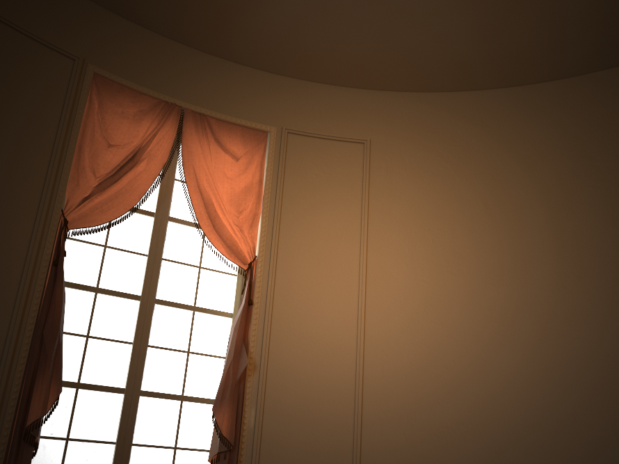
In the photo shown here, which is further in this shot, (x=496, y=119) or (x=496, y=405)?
(x=496, y=119)

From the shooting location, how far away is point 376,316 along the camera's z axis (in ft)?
14.3

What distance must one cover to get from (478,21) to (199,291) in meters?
2.73

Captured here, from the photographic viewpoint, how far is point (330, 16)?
14.6 ft

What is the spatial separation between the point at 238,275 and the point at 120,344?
3.18 ft

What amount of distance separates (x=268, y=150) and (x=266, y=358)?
63.5 inches

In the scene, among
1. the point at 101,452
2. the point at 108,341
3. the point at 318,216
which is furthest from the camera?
the point at 318,216

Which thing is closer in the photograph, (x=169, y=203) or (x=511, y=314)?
(x=511, y=314)

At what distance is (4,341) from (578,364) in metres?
3.50

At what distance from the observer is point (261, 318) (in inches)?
167

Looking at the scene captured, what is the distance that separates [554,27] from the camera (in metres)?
4.35

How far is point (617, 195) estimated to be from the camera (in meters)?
4.27

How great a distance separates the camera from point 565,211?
14.4ft

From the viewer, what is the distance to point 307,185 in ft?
15.5

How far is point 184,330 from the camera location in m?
4.26

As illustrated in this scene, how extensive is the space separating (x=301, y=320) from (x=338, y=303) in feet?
0.96

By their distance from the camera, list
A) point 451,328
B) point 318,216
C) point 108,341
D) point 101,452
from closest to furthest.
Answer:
point 101,452 → point 108,341 → point 451,328 → point 318,216

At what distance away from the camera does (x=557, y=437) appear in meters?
3.80

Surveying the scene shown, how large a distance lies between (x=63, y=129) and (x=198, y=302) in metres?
1.42

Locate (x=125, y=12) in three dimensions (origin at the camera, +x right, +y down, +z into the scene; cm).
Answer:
(-131, -155, 457)

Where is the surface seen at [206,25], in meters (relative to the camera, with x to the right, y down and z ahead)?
(-0.74, -1.49, 4.62)

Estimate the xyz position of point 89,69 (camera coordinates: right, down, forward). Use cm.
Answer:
(-148, -109, 432)
